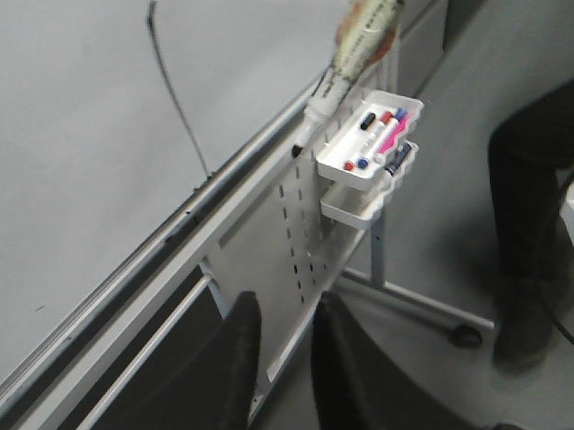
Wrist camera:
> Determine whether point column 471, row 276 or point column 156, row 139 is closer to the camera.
Point column 156, row 139 is closer.
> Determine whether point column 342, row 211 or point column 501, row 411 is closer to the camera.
Point column 342, row 211 is closer.
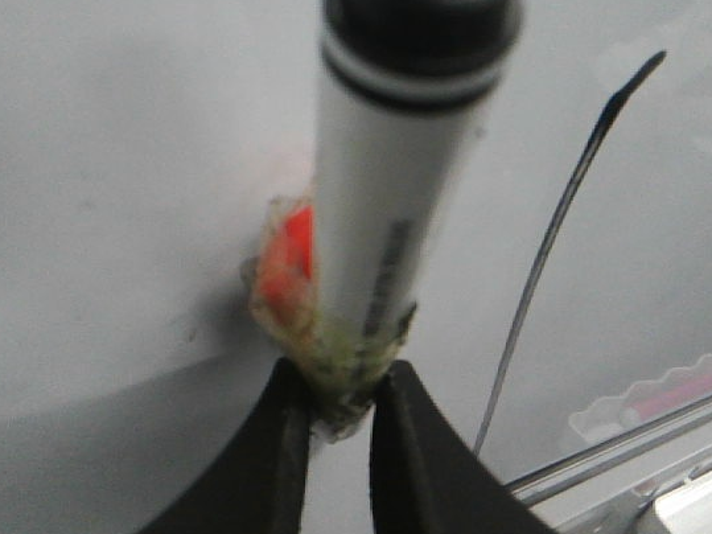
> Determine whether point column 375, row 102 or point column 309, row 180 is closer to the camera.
Point column 375, row 102 is closer.
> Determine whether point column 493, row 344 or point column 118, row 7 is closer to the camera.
Point column 118, row 7 is closer.
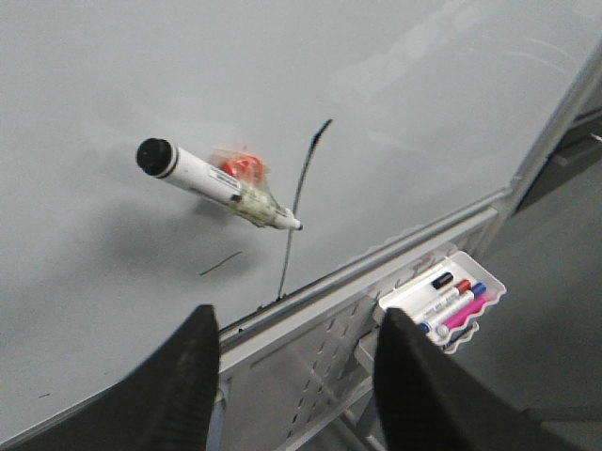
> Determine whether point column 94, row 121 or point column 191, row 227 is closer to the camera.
Point column 94, row 121 is closer.
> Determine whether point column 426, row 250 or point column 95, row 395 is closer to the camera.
Point column 95, row 395 is closer.
